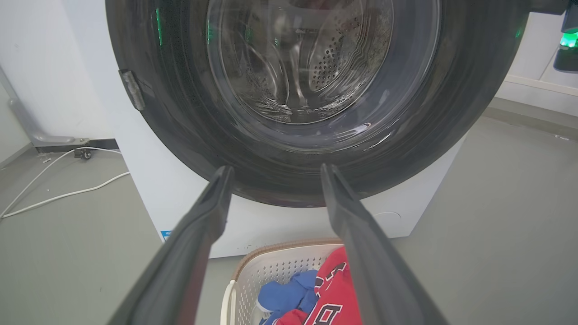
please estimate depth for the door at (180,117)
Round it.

Maybe 29 cm.

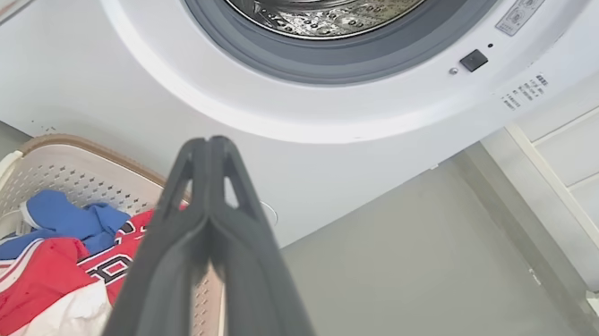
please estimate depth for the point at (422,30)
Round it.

Maybe 49 cm.

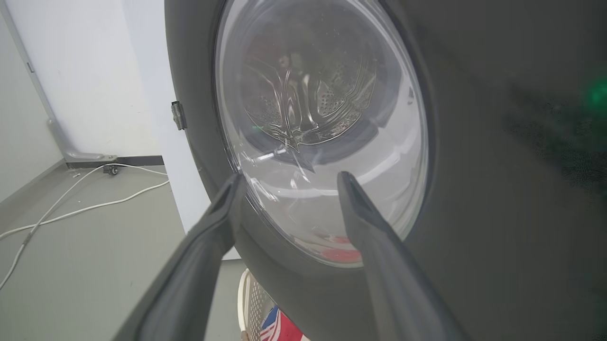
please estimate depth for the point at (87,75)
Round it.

Maybe 87 cm.

